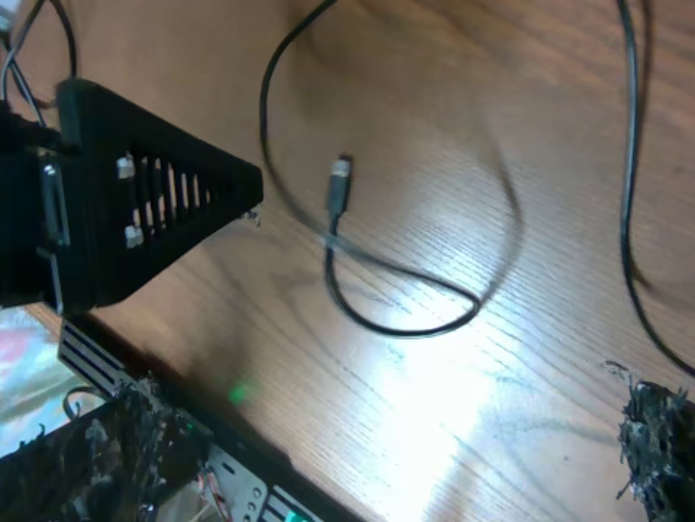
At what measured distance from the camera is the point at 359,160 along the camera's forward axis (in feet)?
1.119

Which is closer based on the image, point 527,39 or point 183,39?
point 527,39

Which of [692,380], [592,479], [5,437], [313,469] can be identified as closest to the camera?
[692,380]

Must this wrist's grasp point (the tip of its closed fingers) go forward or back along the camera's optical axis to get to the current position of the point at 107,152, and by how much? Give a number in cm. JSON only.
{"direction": "forward", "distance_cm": 4.9}

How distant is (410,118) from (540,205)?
0.104m

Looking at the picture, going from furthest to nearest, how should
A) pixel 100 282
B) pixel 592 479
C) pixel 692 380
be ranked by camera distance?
pixel 592 479 → pixel 692 380 → pixel 100 282

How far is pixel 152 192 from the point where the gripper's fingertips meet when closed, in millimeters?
115

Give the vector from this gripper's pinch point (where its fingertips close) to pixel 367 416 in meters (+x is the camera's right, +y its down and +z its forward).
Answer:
(0.010, 0.094, 0.293)

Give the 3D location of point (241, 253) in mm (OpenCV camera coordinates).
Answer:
(-91, -7, 415)

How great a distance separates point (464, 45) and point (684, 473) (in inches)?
10.86

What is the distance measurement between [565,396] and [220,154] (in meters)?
0.265

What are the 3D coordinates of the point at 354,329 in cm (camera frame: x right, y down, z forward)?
(0.6, 5.5, 37.6)

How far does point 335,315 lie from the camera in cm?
38.1

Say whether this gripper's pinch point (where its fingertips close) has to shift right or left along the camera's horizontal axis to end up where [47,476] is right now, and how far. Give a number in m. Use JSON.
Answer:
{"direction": "left", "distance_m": 0.048}

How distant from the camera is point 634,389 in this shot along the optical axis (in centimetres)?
28.2

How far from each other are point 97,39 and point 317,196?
0.269 metres

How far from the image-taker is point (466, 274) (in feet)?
1.052

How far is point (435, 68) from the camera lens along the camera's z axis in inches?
11.85

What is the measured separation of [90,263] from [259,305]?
0.277 metres

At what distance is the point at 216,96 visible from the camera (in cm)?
39.2

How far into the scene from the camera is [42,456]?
6.8cm

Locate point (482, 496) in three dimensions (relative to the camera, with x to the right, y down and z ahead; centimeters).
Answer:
(10.4, 18.0, 35.2)

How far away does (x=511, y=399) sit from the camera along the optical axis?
32.4 centimetres

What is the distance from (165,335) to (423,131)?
0.333 m

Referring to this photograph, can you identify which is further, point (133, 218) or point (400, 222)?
point (400, 222)

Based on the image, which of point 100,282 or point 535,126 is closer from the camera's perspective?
point 100,282

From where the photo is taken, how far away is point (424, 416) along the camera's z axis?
36.1 centimetres
